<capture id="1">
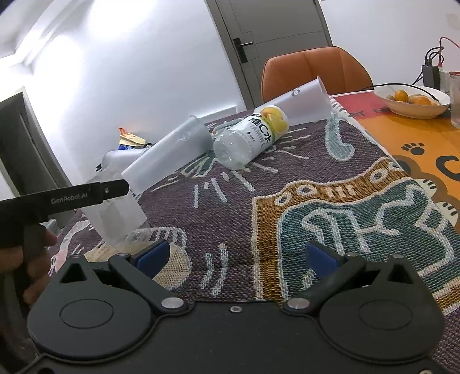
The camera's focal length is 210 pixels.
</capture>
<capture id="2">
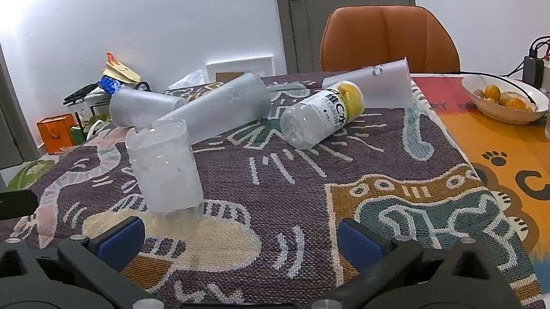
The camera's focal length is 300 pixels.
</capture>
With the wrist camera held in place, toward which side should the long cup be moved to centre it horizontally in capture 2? Left
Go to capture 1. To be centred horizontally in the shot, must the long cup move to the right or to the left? Left
